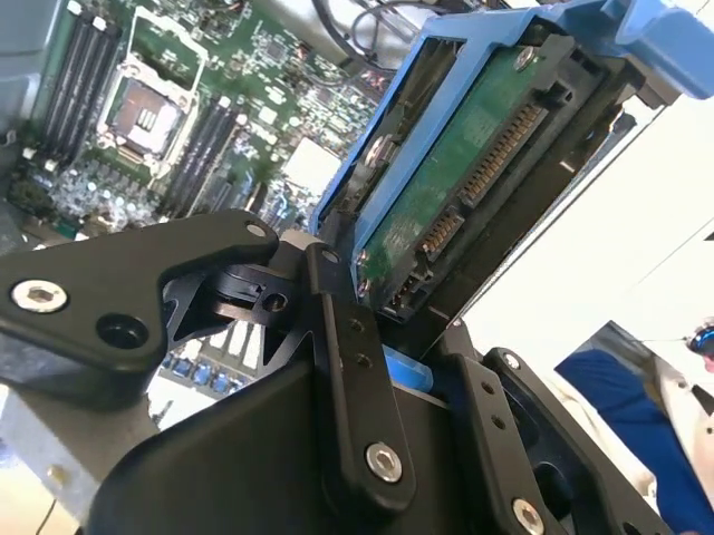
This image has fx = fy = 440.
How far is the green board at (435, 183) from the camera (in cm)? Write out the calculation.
Physical size: about 6.1 cm
Endpoints: (370, 281), (513, 68)
Size in pixels = sqrt((513 - 370)^2 + (281 - 68)^2) = 257 px
Distance = focal length * physical size / size in pixels = 440 * 6.1 / 257 = 10.4 cm
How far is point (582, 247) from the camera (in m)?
0.541
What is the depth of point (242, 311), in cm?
10.2
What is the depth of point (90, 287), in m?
0.067
